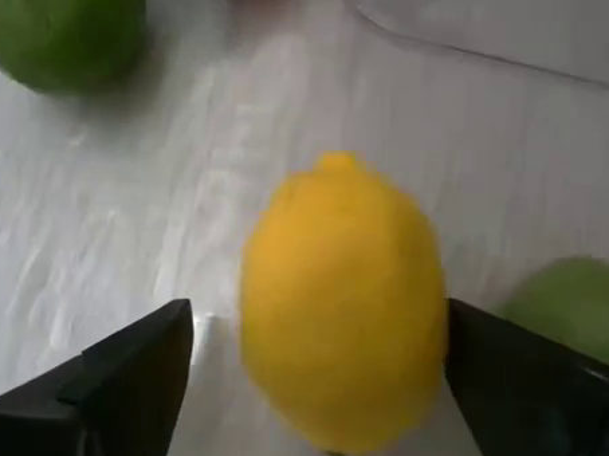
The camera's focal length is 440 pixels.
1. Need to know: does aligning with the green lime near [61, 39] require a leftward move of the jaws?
yes
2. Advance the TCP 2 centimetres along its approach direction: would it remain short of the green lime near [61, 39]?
yes
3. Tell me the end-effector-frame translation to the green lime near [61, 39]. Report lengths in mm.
70 millimetres left, 69 millimetres up, 37 millimetres forward
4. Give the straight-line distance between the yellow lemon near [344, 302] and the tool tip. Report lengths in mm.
around 28 millimetres
